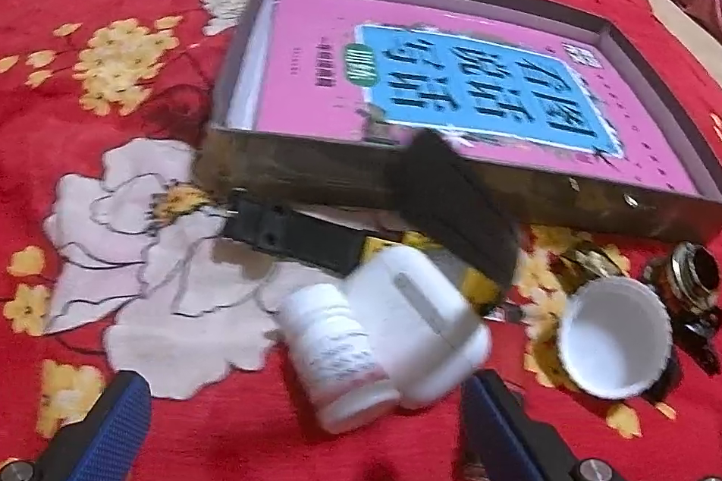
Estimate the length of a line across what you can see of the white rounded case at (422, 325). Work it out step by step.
Real span ≈ 5.8 cm
Endpoints: (382, 250), (455, 388)
Span in the image = √((455 - 382)² + (388 - 250)²) = 156 px
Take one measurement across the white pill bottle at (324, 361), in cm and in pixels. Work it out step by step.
Real span ≈ 2.7 cm
Endpoints: (295, 377), (367, 338)
Span in the image = √((367 - 295)² + (377 - 338)²) = 82 px
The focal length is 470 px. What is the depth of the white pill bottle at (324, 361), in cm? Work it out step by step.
Distance from the camera = focal length · real span / span in the image = 470 · 2.7 / 82 = 15.5 cm
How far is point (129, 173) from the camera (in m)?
0.200
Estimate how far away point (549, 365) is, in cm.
17.4
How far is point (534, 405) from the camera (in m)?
0.159
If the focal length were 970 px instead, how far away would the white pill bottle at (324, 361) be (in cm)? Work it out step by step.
Distance from the camera = focal length · real span / span in the image = 970 · 2.7 / 82 = 31.9 cm
